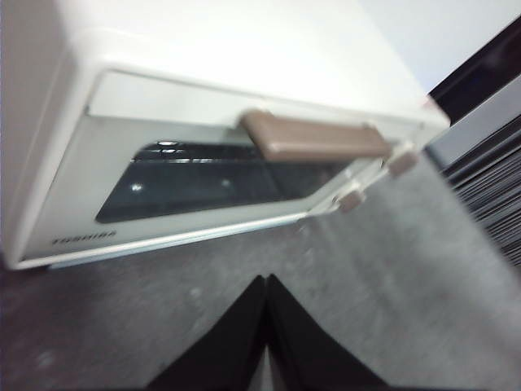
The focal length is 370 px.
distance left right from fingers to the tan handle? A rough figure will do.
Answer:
Laterally, the tan handle lies away from the gripper tips by 26 mm right.
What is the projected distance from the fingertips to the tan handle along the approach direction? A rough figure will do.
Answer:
The along-axis distance from the fingertips to the tan handle works out to 103 mm.
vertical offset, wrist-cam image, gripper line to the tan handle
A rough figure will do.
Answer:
In the end effector frame, the vertical misalignment between the approach axis and the tan handle is 26 mm up.
